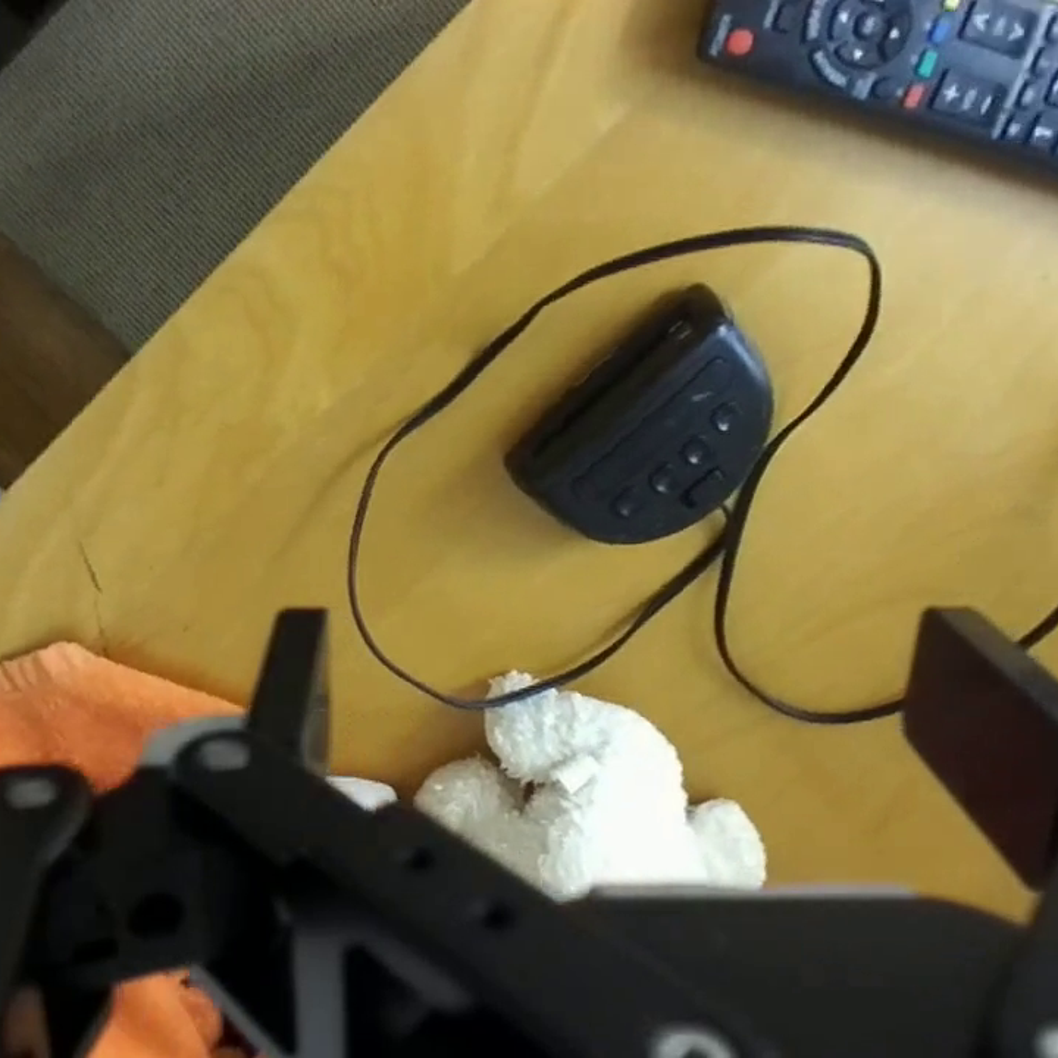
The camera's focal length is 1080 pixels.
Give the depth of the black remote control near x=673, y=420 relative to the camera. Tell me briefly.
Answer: 386 mm.
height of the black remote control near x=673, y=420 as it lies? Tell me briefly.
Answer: It's 40 mm tall.
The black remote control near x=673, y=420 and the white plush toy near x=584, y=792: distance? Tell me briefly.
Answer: The distance is about 147 mm.
